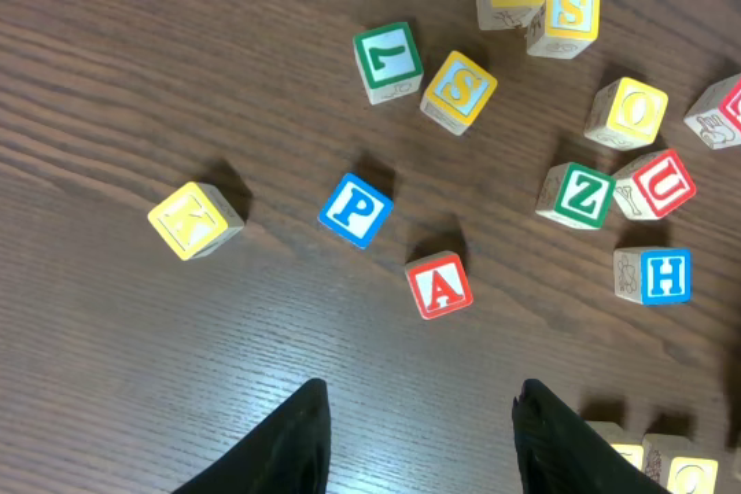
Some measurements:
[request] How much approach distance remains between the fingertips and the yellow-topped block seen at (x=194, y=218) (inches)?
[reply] The yellow-topped block seen at (x=194, y=218): 5.5 in.
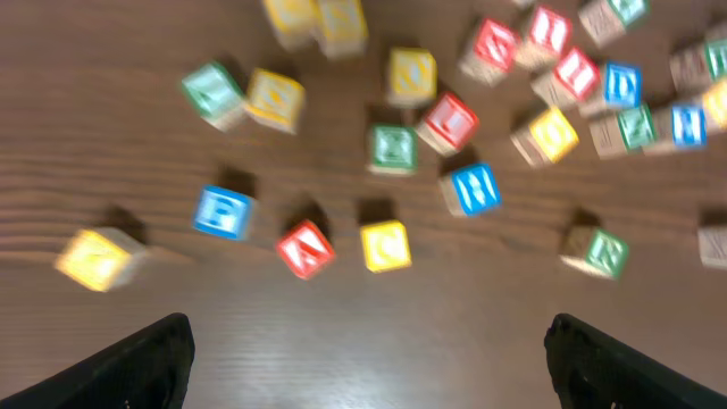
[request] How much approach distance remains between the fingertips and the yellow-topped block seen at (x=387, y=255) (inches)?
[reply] The yellow-topped block seen at (x=387, y=255): 5.8 in.
